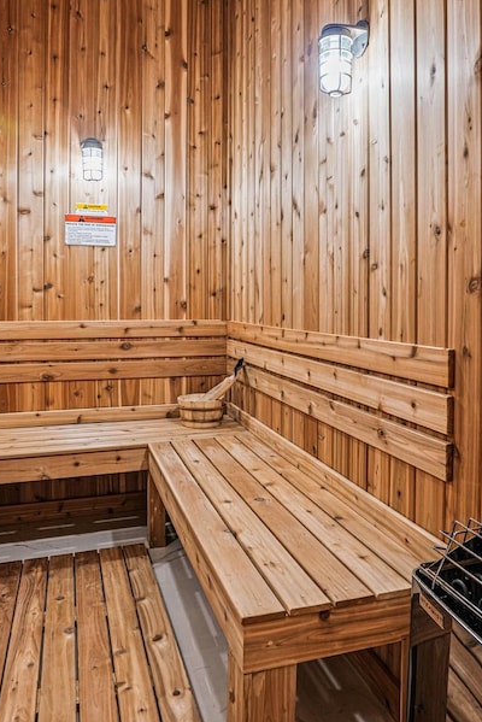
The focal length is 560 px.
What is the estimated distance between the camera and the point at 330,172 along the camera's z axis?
7.08 ft

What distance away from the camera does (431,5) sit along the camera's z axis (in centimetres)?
150

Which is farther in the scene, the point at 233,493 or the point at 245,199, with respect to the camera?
the point at 245,199

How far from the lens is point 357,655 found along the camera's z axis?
211 centimetres

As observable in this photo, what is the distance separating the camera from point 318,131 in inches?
88.2

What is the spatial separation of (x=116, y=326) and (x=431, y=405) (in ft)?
7.52

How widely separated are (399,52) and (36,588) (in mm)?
2643

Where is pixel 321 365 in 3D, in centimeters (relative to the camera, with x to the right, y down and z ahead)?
(33, 1, 229)

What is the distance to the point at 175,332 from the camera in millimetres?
3572

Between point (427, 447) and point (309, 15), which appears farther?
point (309, 15)

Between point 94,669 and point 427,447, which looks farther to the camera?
point 94,669

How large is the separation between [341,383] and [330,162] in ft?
2.91

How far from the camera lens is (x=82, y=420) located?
345 centimetres

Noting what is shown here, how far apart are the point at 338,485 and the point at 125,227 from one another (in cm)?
209

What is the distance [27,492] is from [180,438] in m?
1.03

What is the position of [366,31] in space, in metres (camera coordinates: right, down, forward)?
(0.44, -1.16, 1.83)

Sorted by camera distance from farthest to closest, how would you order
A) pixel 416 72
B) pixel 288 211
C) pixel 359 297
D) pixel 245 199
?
pixel 245 199
pixel 288 211
pixel 359 297
pixel 416 72

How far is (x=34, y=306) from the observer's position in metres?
3.32

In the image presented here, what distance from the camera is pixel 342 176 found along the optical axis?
2.07 m

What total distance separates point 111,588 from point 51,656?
0.48 metres

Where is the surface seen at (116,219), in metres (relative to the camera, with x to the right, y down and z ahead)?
(-0.76, -0.88, 3.39)

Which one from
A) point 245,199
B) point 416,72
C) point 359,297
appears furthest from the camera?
point 245,199

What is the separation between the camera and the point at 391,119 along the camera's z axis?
1735 mm
